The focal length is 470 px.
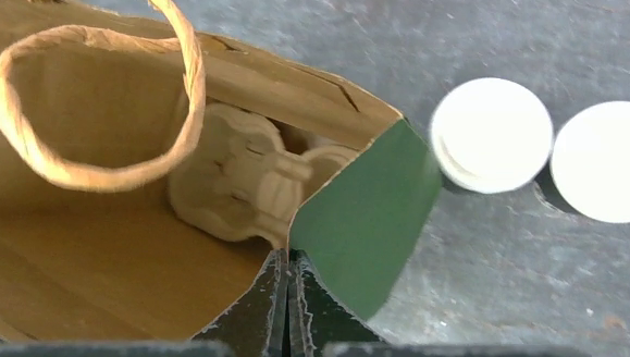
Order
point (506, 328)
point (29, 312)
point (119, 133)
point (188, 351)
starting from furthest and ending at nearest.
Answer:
point (506, 328), point (119, 133), point (29, 312), point (188, 351)

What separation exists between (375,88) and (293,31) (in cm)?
11.4

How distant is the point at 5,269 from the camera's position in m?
0.203

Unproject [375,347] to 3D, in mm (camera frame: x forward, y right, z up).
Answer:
(33, 4, -12)

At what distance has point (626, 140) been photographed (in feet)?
1.159

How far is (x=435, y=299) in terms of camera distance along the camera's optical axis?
46.6 centimetres

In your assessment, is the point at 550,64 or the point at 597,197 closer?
the point at 597,197

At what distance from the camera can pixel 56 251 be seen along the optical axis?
23.4 cm

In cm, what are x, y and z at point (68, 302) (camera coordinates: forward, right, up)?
(20.2, -11.1, -5.5)

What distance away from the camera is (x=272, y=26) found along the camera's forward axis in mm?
533

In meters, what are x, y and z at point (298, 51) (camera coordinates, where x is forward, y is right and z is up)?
(0.524, -0.019, 0.138)

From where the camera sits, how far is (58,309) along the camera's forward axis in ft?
0.637

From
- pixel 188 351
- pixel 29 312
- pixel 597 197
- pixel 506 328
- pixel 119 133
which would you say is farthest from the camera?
pixel 506 328

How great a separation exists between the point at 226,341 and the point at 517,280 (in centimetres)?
44.2

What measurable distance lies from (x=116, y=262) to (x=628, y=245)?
1.472 feet

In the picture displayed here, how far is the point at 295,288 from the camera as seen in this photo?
10.6 centimetres

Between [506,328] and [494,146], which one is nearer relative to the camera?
[494,146]

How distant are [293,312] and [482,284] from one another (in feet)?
1.354

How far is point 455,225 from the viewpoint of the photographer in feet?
1.553

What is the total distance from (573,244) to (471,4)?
10.29 inches

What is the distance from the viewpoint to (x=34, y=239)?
234 millimetres

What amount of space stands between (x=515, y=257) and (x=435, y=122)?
17.5cm

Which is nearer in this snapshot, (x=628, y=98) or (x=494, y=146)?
(x=494, y=146)
